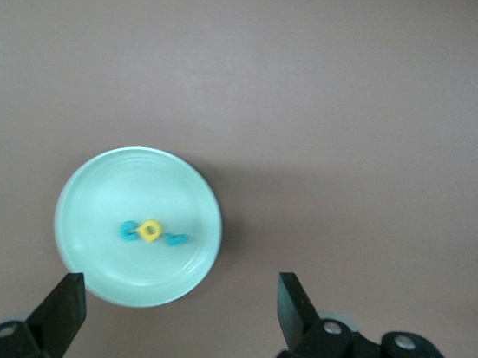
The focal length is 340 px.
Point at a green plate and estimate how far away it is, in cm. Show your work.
Pixel: (140, 185)
Edge pixels: (55, 227), (220, 227)
Span in the image = 220 - 55 = 165 px
Physical span: about 19.9 cm
Depth = focal length * physical span / span in the image = 340 * 19.9 / 165 = 41.0 cm
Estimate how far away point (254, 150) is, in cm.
41.4
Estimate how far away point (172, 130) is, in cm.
41.4
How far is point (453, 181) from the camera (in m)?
0.409
